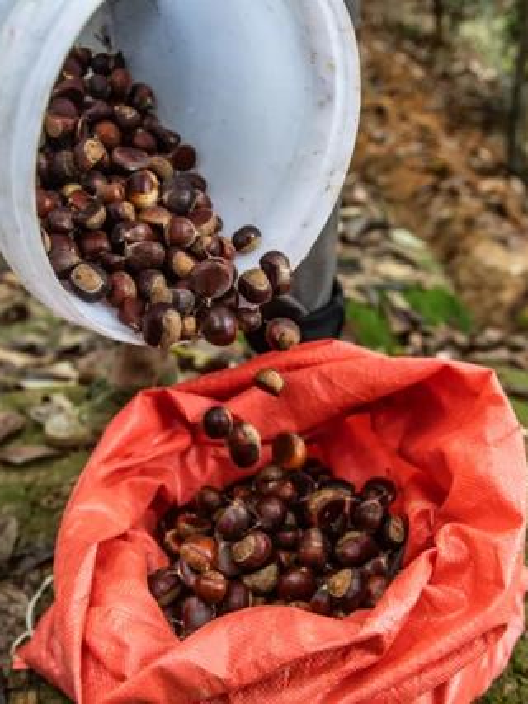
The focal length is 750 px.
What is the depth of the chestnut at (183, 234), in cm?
52.1
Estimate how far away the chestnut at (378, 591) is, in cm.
48.6
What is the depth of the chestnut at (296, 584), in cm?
50.0
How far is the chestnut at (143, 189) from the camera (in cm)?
53.2
